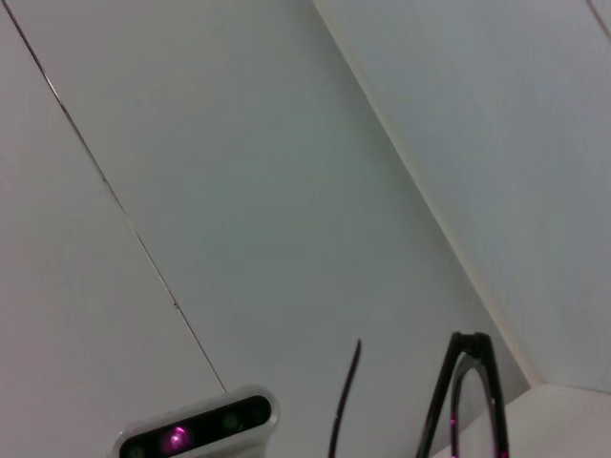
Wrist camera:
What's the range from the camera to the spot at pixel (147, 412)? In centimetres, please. 67.1 cm
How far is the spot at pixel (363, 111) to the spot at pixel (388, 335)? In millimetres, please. 296 mm
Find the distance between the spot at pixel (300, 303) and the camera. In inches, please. 28.7 in
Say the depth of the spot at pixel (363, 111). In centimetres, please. 76.2 cm
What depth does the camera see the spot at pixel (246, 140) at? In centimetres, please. 72.9 cm
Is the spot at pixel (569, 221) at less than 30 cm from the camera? no
